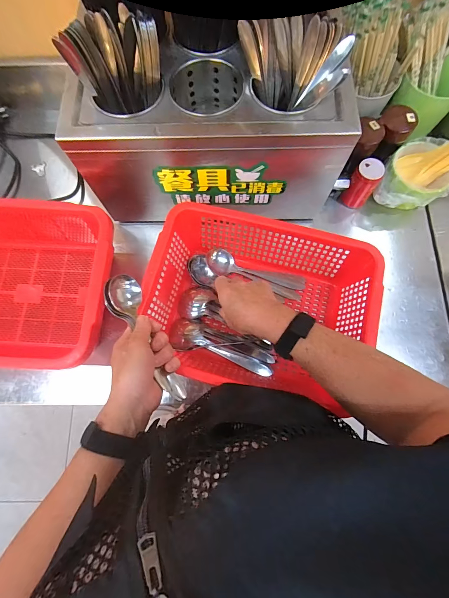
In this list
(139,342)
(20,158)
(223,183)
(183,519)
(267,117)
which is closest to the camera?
(183,519)

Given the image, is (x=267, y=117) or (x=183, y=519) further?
(x=267, y=117)

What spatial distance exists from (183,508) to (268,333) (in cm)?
24.7

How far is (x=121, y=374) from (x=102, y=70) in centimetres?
40.2

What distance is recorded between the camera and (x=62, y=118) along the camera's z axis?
1.271 ft

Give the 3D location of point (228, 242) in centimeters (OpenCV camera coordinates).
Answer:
(0.7, -10.2, 53.9)

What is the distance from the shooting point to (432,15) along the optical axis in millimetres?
470

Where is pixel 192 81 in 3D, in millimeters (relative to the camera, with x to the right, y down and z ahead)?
(-48, -324, 445)

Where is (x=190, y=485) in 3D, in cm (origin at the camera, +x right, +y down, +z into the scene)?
(-2.1, 11.5, 18.4)

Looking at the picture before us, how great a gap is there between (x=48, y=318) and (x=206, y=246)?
30.8 cm

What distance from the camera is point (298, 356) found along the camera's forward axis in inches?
14.81

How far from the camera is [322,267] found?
0.524 metres

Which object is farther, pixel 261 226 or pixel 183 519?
pixel 261 226

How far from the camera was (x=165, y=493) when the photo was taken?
18.4cm

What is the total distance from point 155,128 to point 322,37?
9.22 inches

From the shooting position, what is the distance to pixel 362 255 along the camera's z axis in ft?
1.518

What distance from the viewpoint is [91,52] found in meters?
0.386

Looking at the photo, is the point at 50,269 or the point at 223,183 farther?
the point at 50,269

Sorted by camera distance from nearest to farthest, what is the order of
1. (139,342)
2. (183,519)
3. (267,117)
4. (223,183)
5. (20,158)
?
(183,519) < (139,342) < (267,117) < (223,183) < (20,158)

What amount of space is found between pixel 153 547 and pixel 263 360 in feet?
1.197

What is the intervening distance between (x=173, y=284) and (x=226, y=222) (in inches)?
5.53

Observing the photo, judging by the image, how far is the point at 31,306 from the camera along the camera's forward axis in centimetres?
52.8

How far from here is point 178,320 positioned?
0.534 meters
